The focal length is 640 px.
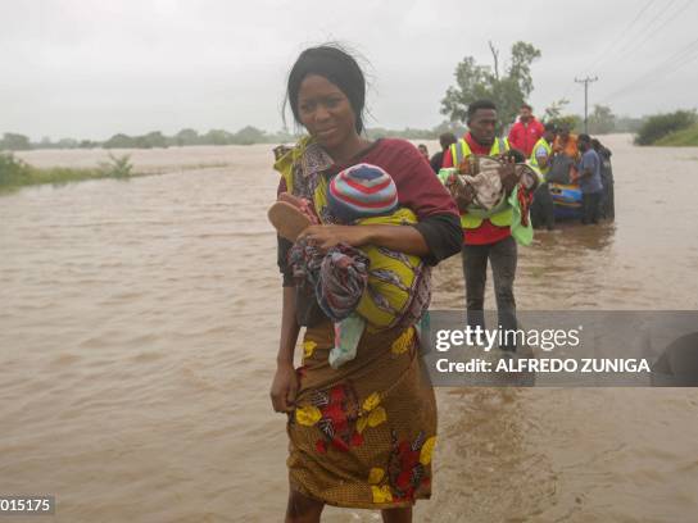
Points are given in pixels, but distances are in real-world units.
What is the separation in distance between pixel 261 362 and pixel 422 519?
244 cm

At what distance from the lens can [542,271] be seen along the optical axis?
7.48 metres

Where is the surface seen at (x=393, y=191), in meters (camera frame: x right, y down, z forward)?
(0.12, -0.19, 1.78)

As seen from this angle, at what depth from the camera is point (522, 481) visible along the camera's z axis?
298cm

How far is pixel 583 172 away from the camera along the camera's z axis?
10.1 metres

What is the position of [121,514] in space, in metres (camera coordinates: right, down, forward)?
(-1.04, 1.15, 2.90)

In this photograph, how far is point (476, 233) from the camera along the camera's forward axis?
4.12 metres

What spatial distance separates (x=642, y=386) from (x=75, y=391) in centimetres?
377

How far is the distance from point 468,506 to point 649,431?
4.18 ft

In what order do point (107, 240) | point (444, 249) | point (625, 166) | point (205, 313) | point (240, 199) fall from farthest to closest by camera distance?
point (625, 166)
point (240, 199)
point (107, 240)
point (205, 313)
point (444, 249)

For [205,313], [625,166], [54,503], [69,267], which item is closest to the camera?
[54,503]

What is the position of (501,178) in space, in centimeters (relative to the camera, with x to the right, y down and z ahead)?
(94, -51, 393)

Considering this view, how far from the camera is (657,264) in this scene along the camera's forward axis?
24.6 ft

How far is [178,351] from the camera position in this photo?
521 centimetres

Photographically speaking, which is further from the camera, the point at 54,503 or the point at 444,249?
the point at 54,503

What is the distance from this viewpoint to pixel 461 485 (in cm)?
298

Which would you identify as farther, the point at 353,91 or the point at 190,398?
the point at 190,398

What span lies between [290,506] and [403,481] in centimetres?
36

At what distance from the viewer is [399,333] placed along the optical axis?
194cm

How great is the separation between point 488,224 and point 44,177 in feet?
97.6

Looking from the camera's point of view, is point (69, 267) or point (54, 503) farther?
point (69, 267)

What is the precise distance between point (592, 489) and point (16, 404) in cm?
357

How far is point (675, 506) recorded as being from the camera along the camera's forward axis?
2.73 metres
